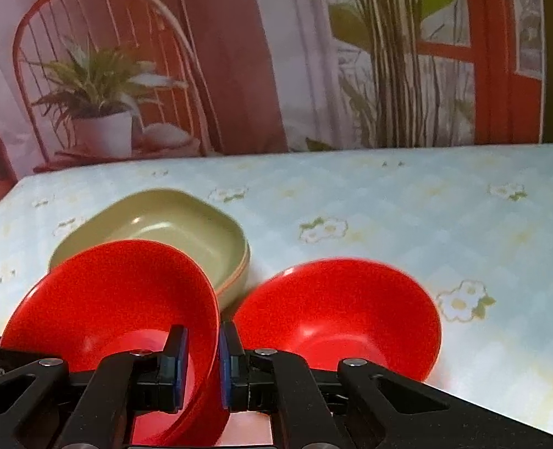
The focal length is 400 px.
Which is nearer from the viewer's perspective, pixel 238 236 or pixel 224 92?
pixel 238 236

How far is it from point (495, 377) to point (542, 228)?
17.4cm

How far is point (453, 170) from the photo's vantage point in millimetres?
432

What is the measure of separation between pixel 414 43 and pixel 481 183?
20.8 cm

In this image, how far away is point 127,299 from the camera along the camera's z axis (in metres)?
0.184

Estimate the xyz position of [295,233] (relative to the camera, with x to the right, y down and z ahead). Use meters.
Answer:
(0.017, 0.008, 0.379)

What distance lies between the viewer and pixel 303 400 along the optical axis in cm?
7.3

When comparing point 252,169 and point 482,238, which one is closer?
point 482,238

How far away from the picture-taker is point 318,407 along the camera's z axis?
0.233 feet

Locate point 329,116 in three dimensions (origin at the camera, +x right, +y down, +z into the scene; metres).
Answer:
(0.080, -0.155, 0.578)

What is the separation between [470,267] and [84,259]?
276mm

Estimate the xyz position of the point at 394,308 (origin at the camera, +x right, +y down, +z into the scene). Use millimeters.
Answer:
(73, 50, 242)

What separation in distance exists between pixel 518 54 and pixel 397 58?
172mm

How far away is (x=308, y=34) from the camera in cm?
51.5

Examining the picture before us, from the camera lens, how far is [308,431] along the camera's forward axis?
62mm

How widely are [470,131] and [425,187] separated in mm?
176

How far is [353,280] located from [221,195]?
0.793 feet

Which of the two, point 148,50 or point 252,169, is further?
point 148,50

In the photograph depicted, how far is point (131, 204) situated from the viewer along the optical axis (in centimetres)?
35.9

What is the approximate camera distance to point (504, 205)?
1.181ft

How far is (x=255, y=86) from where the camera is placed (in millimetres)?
581

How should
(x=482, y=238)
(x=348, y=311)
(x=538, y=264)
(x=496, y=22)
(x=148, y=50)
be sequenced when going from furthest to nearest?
(x=148, y=50) > (x=496, y=22) > (x=482, y=238) > (x=538, y=264) > (x=348, y=311)

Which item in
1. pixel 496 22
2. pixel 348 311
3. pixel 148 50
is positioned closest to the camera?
pixel 348 311
